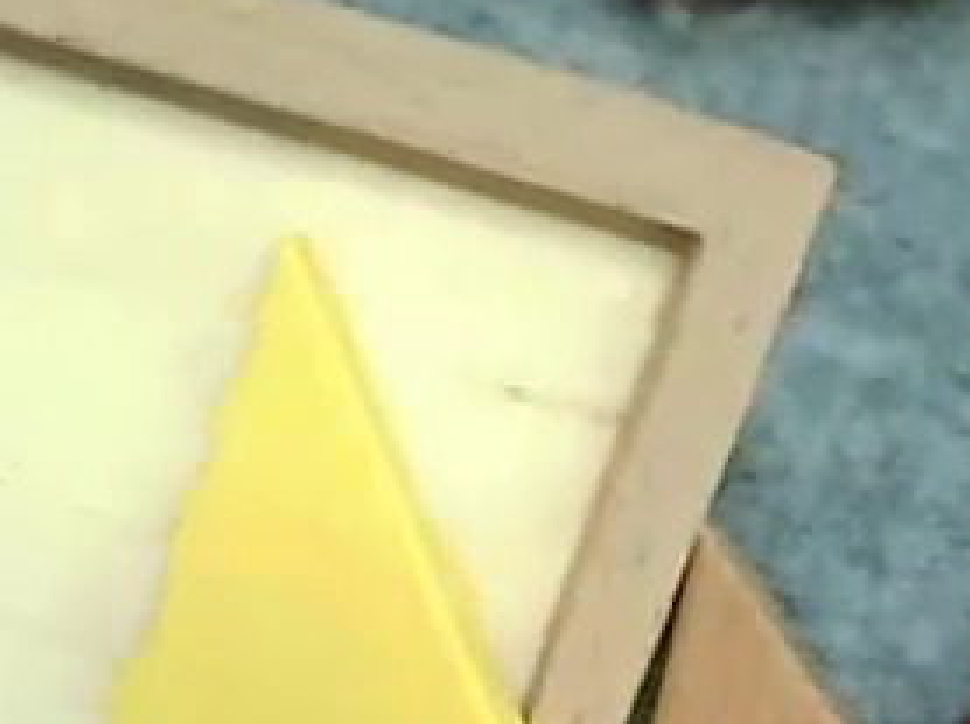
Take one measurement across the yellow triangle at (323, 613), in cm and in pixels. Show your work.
Physical size ≈ 3.8 cm
Endpoints: (109, 698), (455, 562)
Apparent size = √((455 − 109)² + (698 − 562)²) = 372 px
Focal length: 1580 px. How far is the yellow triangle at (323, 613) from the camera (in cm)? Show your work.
Distance from the camera = focal length × physical size / apparent size = 1580 × 3.8 / 372 = 16.1 cm
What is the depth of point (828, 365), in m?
0.157
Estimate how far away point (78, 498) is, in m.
0.161
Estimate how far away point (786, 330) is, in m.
0.156
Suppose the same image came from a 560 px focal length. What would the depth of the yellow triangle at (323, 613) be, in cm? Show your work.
Distance from the camera = focal length × physical size / apparent size = 560 × 3.8 / 372 = 5.7 cm
